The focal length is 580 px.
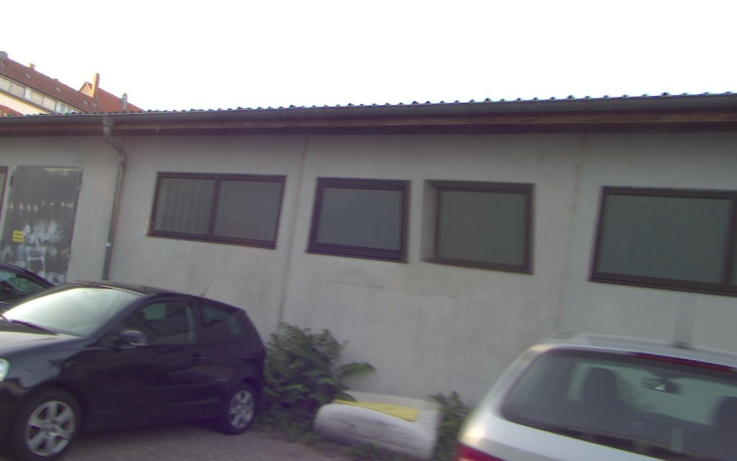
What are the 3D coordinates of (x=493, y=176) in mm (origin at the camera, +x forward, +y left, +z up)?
(7252, -1465, 607)

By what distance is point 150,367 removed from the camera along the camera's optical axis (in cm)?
504

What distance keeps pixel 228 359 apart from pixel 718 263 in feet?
16.8

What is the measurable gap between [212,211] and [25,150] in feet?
15.7

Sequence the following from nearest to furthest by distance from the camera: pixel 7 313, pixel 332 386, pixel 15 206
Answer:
pixel 7 313 → pixel 332 386 → pixel 15 206

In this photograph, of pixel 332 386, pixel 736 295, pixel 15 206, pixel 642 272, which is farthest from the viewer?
pixel 15 206

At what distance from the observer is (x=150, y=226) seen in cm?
932

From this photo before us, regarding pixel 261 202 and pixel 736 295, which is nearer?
pixel 736 295

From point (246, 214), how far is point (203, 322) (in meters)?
2.96

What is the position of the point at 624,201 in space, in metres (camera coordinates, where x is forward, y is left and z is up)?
(6.69, -2.75, 0.28)

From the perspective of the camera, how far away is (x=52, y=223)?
33.3 ft

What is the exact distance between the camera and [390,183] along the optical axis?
776 cm

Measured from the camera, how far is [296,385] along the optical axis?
289 inches

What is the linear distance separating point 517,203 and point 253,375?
11.9ft

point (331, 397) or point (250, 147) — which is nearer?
point (331, 397)

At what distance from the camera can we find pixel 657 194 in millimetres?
6548

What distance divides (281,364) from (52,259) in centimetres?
537

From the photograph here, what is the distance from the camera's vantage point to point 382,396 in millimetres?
7175

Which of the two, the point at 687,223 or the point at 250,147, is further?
the point at 250,147

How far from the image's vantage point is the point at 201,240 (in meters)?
8.81

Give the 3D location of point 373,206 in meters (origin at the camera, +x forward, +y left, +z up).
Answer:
(7.79, -0.05, 0.29)

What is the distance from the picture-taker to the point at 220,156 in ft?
29.3

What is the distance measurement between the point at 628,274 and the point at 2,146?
1114cm
